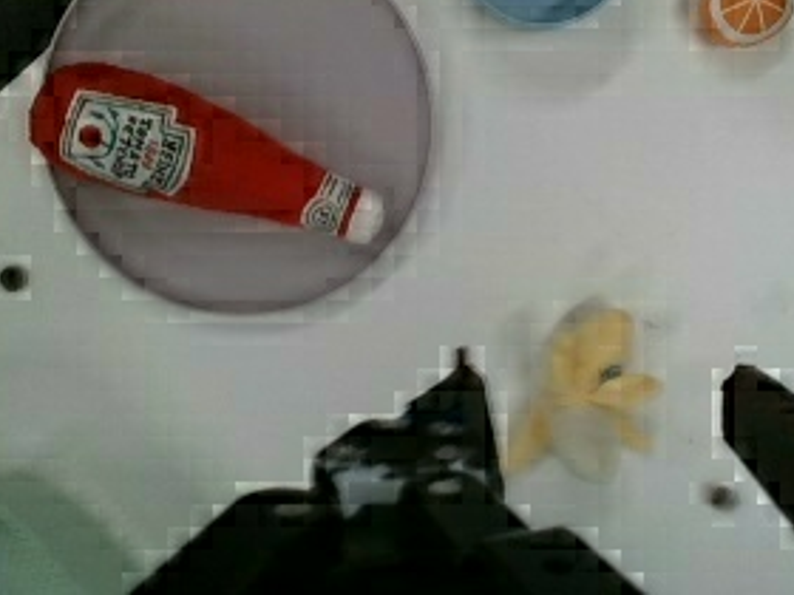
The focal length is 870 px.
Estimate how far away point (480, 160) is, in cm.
55.9
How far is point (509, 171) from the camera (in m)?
0.561
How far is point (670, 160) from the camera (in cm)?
56.7
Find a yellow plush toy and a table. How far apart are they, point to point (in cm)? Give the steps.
Yellow plush toy: pixel (588, 389), depth ~ 56.4 cm
Table: pixel (679, 213), depth ~ 56.8 cm
Difference in the image plane ~ 12.8 cm
Depth difference = 56.8 - 56.4 = 0.4 cm
Distance = sqrt(difference in the image plane**2 + depth difference**2) = sqrt(12.8**2 + 0.4**2) = 12.8 cm
